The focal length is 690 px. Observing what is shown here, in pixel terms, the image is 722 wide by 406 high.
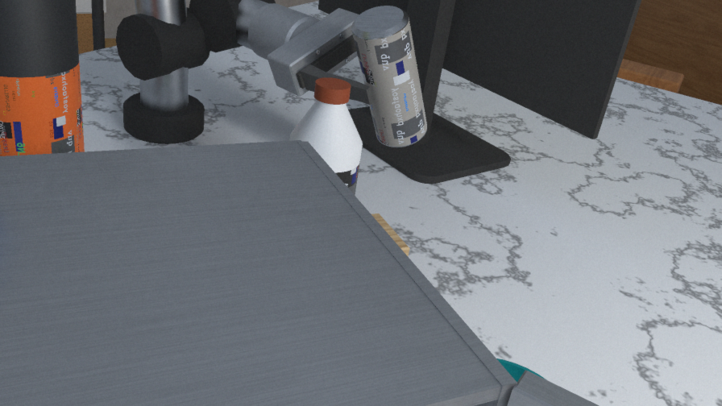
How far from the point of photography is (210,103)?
957 mm

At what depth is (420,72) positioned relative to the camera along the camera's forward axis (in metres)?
0.859

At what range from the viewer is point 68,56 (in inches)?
21.95

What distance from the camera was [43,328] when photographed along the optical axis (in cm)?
25.3

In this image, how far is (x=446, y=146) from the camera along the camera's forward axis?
2.990 feet

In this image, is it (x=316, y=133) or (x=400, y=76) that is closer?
(x=316, y=133)

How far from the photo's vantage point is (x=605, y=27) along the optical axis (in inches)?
26.58

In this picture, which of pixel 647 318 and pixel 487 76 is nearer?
pixel 647 318

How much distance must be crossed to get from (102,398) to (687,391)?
0.484 meters

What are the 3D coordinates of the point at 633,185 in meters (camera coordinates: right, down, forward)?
(0.359, -0.023, 0.906)

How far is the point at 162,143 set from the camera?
822mm

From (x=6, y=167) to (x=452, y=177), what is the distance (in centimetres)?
56.9

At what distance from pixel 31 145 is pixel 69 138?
33mm

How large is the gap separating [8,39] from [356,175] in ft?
0.964

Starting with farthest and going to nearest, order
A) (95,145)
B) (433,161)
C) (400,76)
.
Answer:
1. (433,161)
2. (95,145)
3. (400,76)

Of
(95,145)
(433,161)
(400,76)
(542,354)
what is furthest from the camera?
(433,161)

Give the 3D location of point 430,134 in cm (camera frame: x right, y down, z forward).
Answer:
(9.5, -9.4, 94.1)

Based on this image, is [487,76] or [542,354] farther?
[487,76]

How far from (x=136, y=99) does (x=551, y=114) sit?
491mm

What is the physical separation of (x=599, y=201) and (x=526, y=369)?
41.2cm

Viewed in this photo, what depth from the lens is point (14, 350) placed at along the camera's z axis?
0.241 m

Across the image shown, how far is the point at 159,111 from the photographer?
0.819 metres

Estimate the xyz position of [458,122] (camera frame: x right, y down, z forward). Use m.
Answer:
(0.144, -0.119, 1.023)
